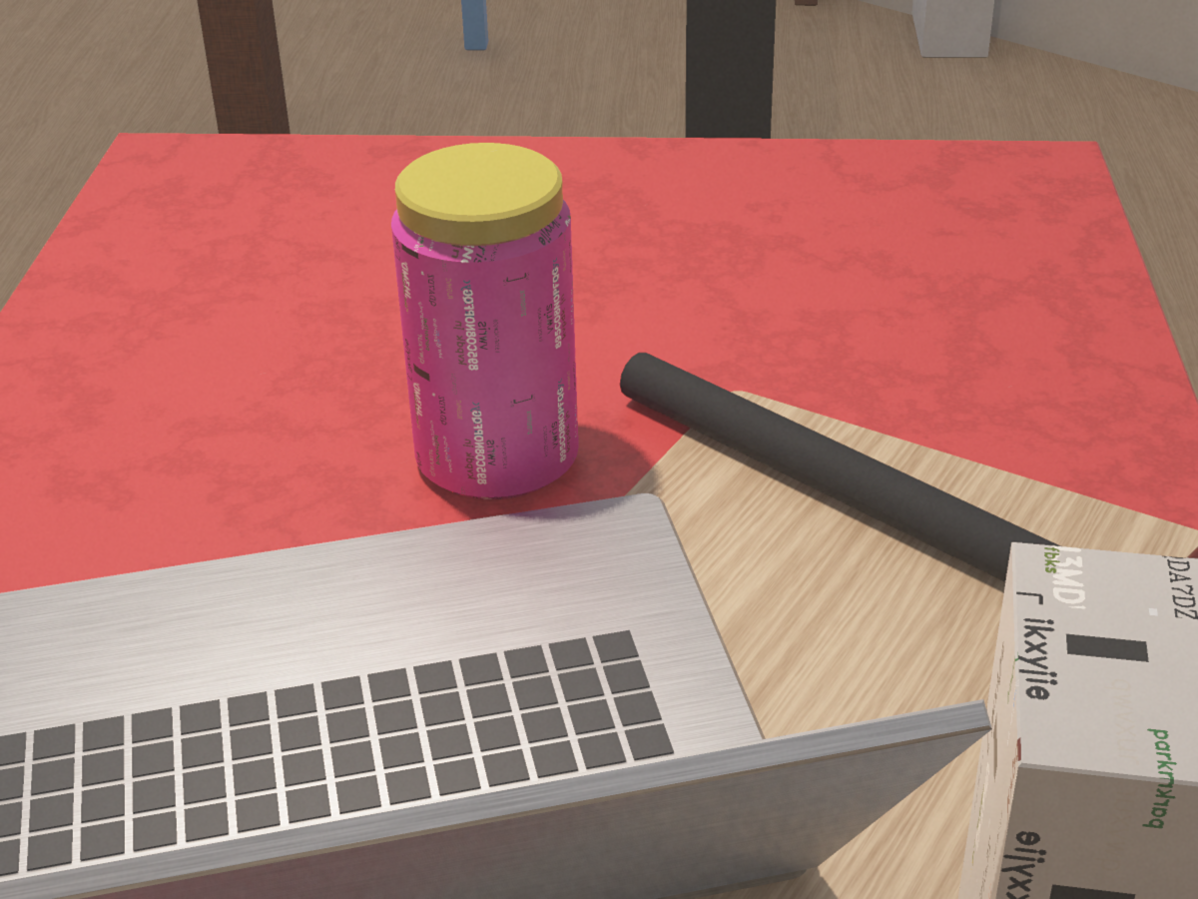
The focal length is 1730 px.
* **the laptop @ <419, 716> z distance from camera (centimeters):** 69.2
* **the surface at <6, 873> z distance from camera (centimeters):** 63.0
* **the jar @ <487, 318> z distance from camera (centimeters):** 76.3
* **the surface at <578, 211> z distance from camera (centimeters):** 106.4
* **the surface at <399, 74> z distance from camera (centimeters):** 356.5
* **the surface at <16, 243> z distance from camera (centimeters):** 301.0
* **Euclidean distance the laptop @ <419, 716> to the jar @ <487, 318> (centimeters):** 18.0
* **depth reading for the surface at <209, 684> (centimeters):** 71.0
